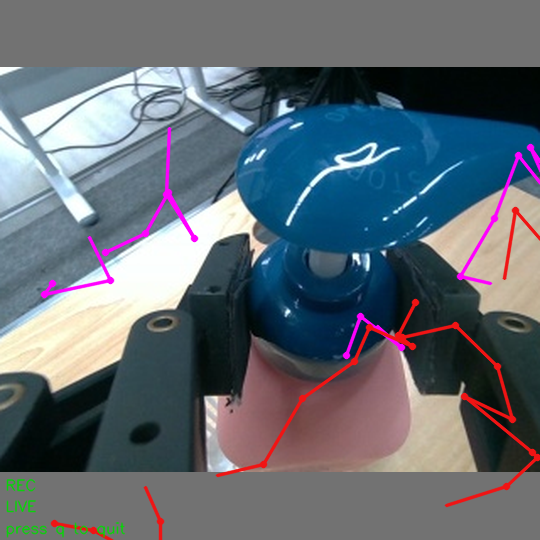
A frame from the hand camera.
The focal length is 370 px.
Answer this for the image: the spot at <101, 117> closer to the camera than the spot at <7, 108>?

No.

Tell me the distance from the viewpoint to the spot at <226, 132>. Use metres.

1.68

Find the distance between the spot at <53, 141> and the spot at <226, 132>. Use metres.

0.82

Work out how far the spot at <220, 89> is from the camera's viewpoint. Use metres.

1.90

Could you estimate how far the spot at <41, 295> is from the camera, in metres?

1.24

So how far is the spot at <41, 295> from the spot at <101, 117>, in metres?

1.05

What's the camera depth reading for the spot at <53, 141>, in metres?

1.77

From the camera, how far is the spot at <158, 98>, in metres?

1.91

